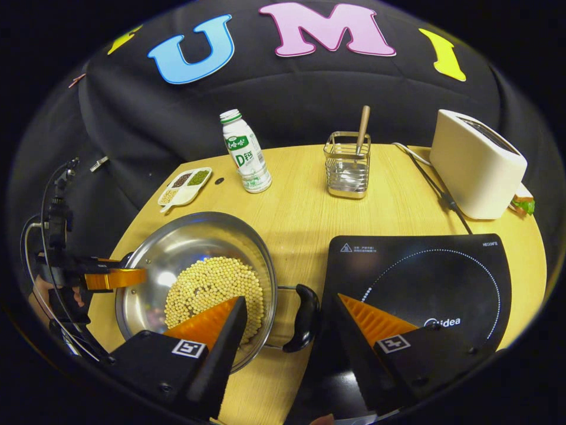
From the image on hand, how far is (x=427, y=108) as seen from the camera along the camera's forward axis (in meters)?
0.416

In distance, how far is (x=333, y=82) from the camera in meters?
0.451

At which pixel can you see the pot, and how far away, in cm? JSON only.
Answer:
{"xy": [190, 248], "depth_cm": 27.5}

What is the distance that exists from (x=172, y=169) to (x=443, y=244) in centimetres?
91.6

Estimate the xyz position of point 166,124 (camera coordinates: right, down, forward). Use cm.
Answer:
(-44.8, -38.5, 55.9)

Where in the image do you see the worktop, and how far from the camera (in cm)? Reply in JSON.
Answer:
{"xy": [296, 218], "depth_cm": 33.9}

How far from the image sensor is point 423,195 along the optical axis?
30.1cm

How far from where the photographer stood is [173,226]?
10.51 inches

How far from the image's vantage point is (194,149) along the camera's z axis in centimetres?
66.7

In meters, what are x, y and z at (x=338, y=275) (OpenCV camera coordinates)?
(0.061, 0.080, 0.194)

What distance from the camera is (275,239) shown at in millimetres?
315

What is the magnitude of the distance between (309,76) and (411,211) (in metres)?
0.528

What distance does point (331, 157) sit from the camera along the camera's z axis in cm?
29.8

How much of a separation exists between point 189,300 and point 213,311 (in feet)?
0.515

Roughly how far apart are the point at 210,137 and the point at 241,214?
459 mm

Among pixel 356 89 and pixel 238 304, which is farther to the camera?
pixel 356 89

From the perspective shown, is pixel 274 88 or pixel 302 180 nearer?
pixel 302 180

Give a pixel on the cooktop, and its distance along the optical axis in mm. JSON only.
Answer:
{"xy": [420, 277], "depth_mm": 160}

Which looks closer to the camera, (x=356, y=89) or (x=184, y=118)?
(x=356, y=89)

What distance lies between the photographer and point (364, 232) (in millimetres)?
282
